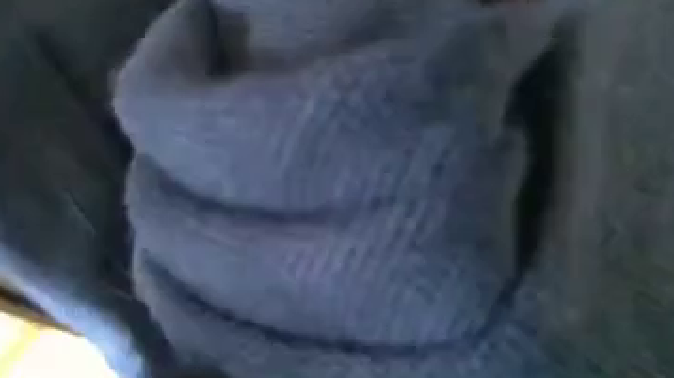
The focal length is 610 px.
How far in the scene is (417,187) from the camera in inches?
2.59

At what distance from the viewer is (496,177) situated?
67mm

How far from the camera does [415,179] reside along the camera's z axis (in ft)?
0.216

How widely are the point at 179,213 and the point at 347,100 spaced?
0.026m

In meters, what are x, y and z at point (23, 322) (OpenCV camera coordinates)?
(-0.142, 0.061, 0.266)

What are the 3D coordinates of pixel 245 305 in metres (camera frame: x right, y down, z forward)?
(-0.011, 0.014, 0.071)

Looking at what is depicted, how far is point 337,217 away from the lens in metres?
0.069

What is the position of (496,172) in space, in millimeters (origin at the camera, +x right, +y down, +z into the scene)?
(17, -2, 67)

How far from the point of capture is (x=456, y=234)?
65mm

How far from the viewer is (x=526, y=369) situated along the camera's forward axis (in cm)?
6.4

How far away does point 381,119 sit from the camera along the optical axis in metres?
0.066

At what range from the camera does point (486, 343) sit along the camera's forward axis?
0.214 feet

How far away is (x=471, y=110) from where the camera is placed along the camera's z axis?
6.7cm
